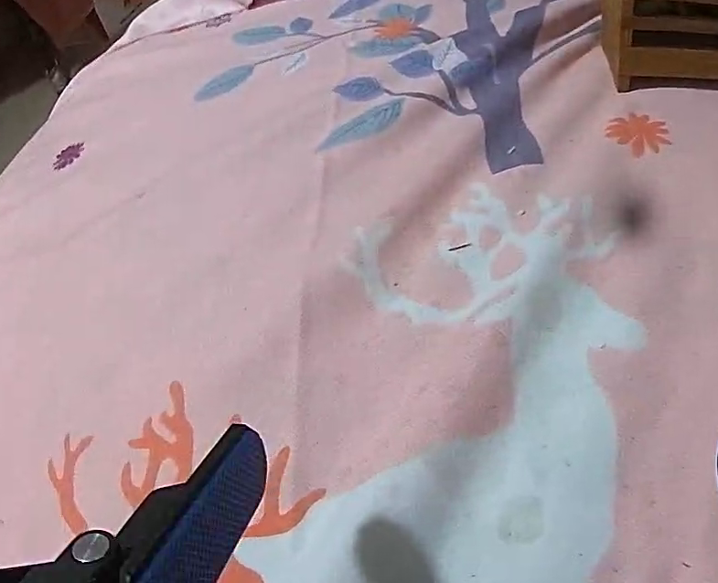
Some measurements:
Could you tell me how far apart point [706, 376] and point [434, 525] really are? 9.5 cm
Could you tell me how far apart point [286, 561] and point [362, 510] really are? 2.7 cm
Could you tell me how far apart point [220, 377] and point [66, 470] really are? 7.2 cm
